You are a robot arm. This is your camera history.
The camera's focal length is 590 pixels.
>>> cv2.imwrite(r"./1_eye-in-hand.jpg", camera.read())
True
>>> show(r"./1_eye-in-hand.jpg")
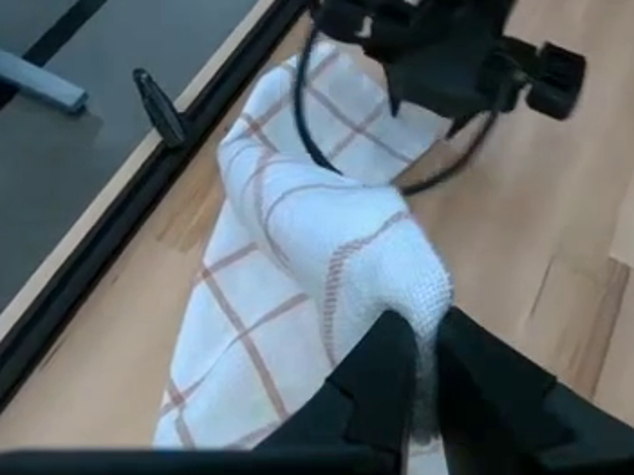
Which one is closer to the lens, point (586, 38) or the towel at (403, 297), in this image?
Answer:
The towel at (403, 297).
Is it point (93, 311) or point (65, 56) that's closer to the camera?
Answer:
Point (93, 311).
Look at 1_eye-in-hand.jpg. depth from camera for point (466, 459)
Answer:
Approx. 0.079 m.
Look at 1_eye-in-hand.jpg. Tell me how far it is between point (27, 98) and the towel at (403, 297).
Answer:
Approx. 1.735 m.
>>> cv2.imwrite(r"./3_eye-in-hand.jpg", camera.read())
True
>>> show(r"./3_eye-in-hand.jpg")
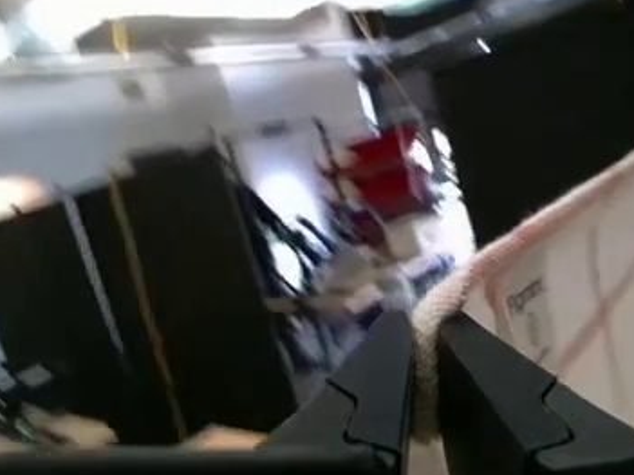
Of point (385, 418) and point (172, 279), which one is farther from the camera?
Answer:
Point (172, 279).
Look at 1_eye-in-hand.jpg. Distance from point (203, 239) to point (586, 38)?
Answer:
Approx. 0.403 m.
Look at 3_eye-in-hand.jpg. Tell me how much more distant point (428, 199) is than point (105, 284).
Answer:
Approx. 0.808 m.
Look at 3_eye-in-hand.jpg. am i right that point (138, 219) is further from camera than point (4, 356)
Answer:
No.
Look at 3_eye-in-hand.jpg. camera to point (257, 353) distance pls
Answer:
Approx. 2.877 m.
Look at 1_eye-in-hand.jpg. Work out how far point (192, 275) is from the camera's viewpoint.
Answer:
Approx. 0.433 m.
